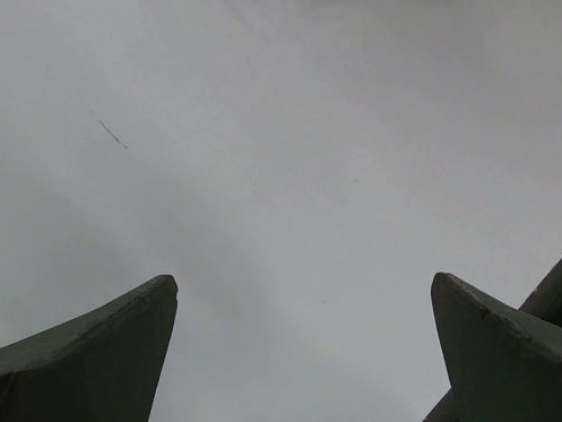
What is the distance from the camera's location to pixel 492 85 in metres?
0.381

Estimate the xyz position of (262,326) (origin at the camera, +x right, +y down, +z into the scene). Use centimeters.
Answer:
(-1.3, 8.4, 31.8)

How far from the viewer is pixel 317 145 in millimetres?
344

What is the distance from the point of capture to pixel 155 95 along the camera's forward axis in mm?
326

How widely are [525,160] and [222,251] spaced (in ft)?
0.902

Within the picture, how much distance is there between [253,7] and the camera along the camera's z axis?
1.143 ft

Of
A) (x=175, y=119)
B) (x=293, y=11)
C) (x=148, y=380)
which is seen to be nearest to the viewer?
(x=148, y=380)

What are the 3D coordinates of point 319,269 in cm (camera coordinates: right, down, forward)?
(2.9, 4.4, 33.1)

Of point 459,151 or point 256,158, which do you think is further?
point 459,151

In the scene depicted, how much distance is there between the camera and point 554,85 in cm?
39.4

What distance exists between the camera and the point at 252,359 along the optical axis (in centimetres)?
31.3

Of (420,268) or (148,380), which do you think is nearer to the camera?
(148,380)

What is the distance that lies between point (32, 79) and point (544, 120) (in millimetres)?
413

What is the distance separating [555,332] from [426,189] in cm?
27.8

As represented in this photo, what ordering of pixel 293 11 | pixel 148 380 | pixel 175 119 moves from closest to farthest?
pixel 148 380 < pixel 175 119 < pixel 293 11

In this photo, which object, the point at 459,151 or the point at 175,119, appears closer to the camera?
the point at 175,119

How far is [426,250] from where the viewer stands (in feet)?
1.149

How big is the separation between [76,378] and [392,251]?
28.7 cm

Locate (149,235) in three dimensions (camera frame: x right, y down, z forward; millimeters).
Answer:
(-91, 18, 312)

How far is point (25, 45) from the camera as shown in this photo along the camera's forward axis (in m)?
0.314

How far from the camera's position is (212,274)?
0.316 meters

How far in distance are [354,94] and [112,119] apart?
7.18 inches
